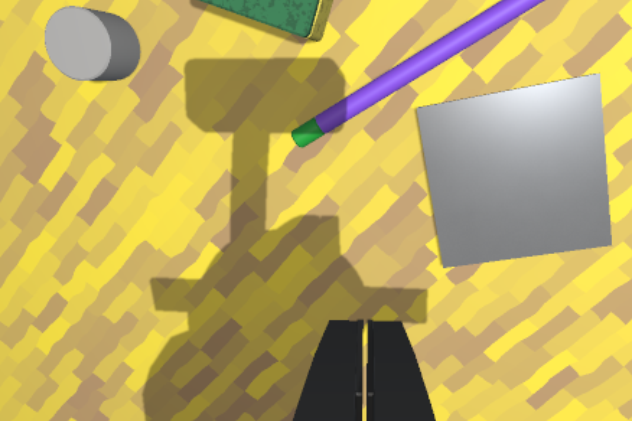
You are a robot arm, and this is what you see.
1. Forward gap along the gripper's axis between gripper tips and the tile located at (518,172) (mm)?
121
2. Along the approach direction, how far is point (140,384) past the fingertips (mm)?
116
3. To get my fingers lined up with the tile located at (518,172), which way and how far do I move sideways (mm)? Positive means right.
+73
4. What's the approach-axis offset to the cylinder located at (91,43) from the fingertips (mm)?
138
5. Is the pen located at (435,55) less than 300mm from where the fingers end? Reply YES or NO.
YES.
